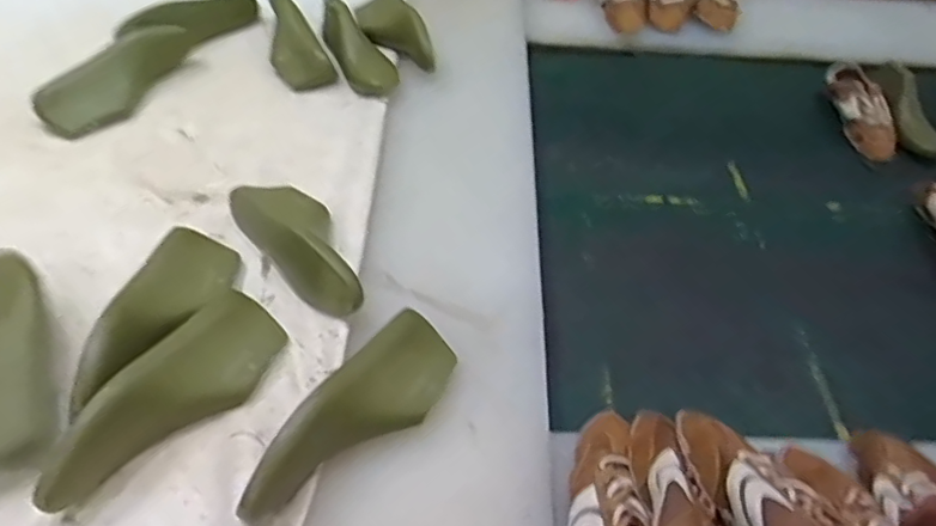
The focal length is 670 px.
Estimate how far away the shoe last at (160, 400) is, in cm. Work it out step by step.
Edge pixels: (35, 505), (270, 315)
Real span ≈ 29.7 cm
Span in the image = sqrt((270 - 35)^2 + (505 - 315)^2) = 302 px
Distance from the camera = focal length * real span / span in the image = 670 * 29.7 / 302 = 65.9 cm
